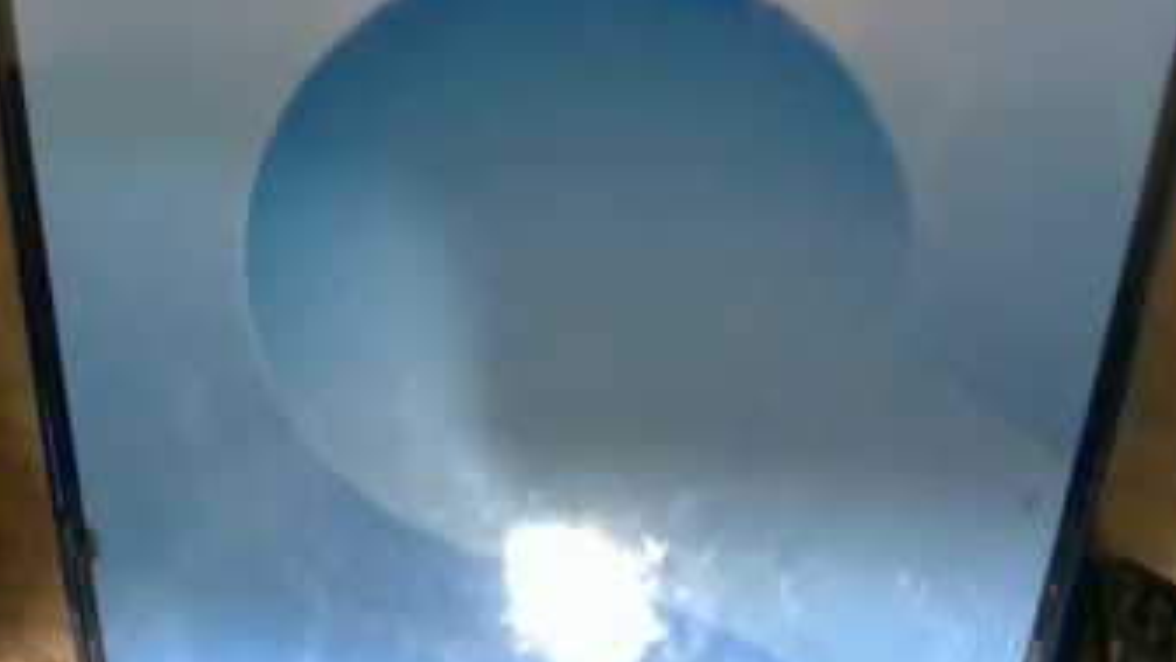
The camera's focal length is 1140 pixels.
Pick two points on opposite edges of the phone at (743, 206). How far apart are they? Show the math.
Physical size: about 7.7 cm
Opposite edges: (15, 206), (1163, 206)
Size in pixels = 1163 - 15 = 1148 px
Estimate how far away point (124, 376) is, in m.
0.081
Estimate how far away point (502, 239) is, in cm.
7.6
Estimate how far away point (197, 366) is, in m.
0.080
